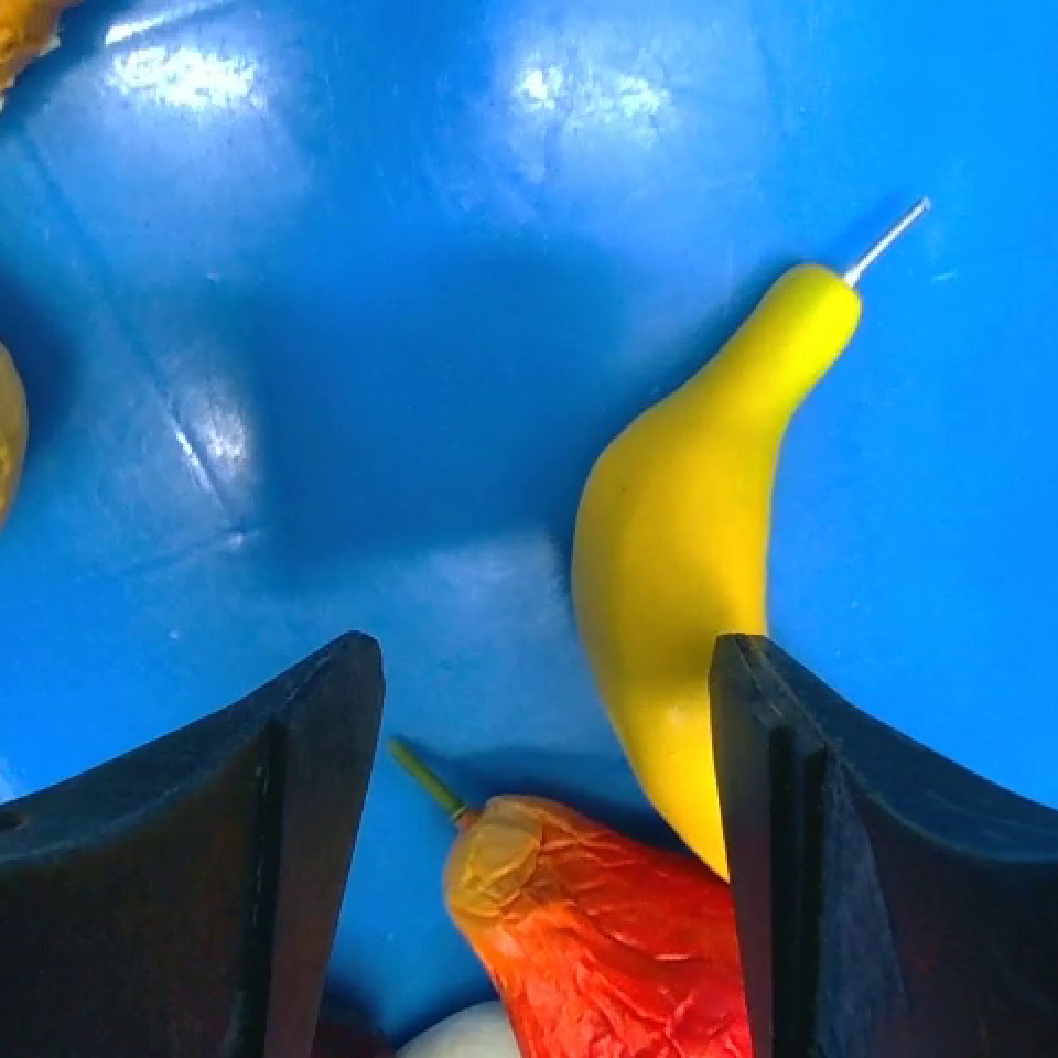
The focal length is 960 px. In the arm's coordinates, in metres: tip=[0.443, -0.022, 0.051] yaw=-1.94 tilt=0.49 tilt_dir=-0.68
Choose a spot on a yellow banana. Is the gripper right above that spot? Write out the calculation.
Yellow banana: pixel (668, 563)
Where the gripper would land: (519, 559)
Gap right in the picture ~ 0.020 m
Gap up in the picture ~ 0.011 m
Picture right, in the arm's axes = (cos(yaw), sin(yaw)) = (cos(-1.94), sin(-1.94)) = (-0.361, -0.933)
Picture up, in the arm's axes = (-sin(yaw), cos(yaw)) = (0.933, -0.361)
Move = gap right * picture right + gap up * picture up = 0.020 * (-0.361, -0.933) + 0.011 * (0.933, -0.361) = (0.003, -0.023) m
New position = tip + move = (0.443, -0.022) + (0.003, -0.023) = (0.446, -0.045) m
Distance to move = sqrt(0.003**2 + (-0.023)**2) = 0.023 m
Lined up (within 0.02 m)? 0.023 >= 0.02, so no
